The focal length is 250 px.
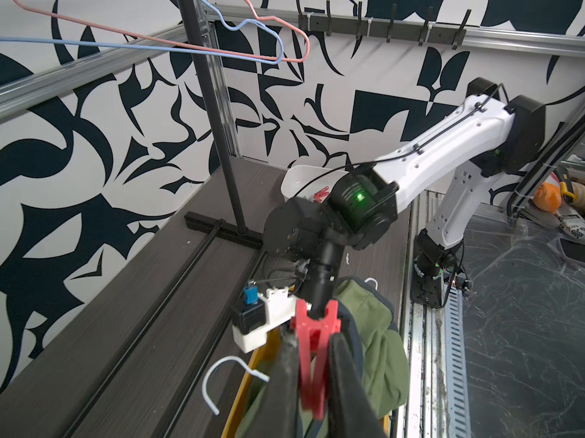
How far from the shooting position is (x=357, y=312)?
487mm

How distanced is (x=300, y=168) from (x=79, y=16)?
600 millimetres

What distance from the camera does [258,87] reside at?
818mm

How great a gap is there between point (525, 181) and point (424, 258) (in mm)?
407

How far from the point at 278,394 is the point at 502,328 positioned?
0.701 m

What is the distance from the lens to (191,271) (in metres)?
0.671

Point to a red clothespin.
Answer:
(314, 343)

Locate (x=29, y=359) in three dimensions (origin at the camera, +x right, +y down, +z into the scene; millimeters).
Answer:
(-545, 274, 562)

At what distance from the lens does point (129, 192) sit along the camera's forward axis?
0.676 m

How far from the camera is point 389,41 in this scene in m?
0.598

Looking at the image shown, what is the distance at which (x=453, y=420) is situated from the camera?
444 mm

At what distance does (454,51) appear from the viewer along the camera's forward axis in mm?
559

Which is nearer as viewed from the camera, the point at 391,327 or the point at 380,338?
the point at 380,338

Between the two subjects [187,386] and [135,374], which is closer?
[187,386]

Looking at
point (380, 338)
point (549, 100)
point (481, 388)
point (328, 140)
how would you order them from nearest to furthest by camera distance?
point (380, 338) → point (481, 388) → point (549, 100) → point (328, 140)

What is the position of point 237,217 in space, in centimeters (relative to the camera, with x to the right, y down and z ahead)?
(-14.1, -0.4, 65.6)

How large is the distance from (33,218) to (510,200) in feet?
3.947

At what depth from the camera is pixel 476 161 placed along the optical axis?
0.383 meters
